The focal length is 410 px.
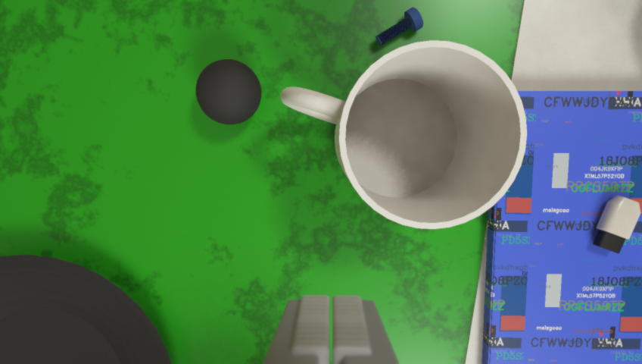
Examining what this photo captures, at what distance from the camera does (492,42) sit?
289mm

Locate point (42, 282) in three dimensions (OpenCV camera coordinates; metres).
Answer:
(-0.202, 0.073, 0.296)

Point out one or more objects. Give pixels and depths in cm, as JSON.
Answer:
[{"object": "mug", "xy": [426, 133], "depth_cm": 29.1}, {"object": "bolt", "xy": [402, 26], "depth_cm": 27.8}, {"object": "ball", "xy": [228, 92], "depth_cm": 25.2}, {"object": "plug", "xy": [617, 223], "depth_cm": 27.5}, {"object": "book", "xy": [556, 231], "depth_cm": 28.7}]

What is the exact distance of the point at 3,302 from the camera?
30.2 centimetres

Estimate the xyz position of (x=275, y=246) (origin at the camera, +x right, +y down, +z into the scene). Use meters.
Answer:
(-0.034, 0.048, 0.304)

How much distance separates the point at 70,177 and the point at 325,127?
0.192 meters

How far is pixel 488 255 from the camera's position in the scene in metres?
0.297

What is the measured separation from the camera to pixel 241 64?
263 millimetres

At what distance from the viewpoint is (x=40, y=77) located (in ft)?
0.966

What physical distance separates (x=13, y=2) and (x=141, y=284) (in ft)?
0.726

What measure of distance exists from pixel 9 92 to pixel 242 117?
17.8 cm

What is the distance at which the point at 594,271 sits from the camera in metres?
0.289

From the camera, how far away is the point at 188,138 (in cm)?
29.7

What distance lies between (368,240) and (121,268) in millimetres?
186

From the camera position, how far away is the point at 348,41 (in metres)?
0.290
